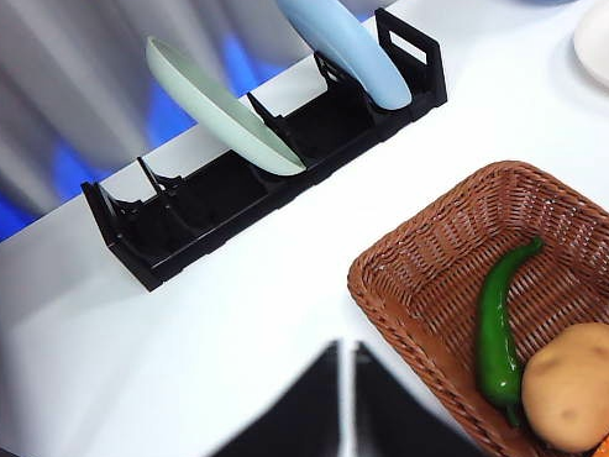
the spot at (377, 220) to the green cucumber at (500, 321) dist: 20 cm
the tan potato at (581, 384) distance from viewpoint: 34 cm
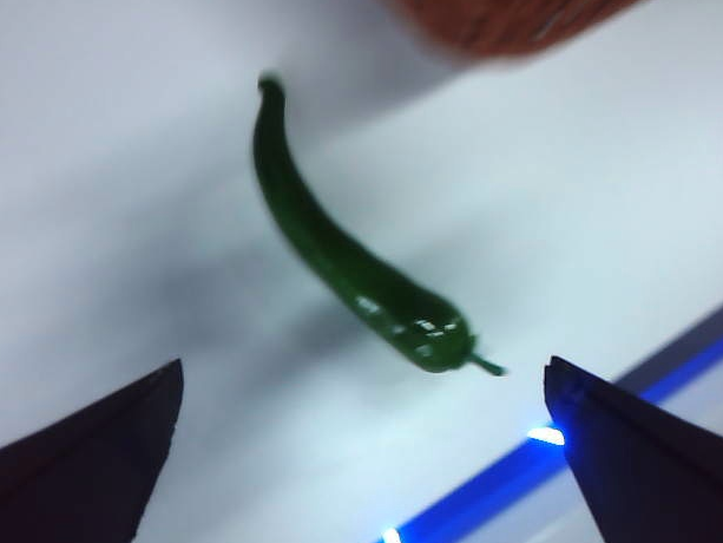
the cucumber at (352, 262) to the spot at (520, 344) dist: 10 cm
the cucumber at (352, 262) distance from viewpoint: 23 cm
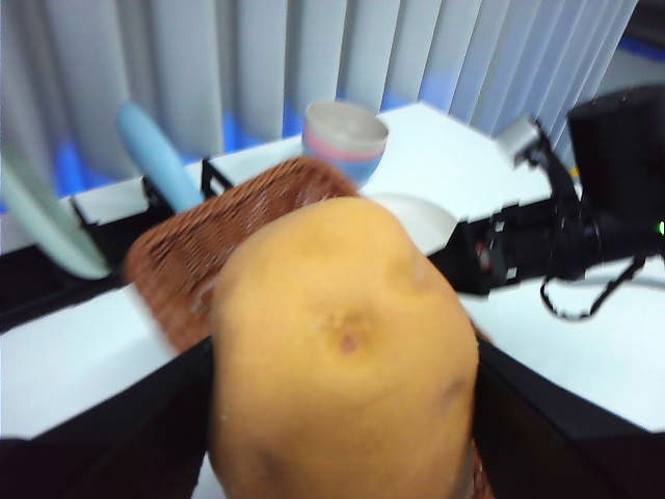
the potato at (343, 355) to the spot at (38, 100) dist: 75 cm
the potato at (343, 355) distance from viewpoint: 9 cm
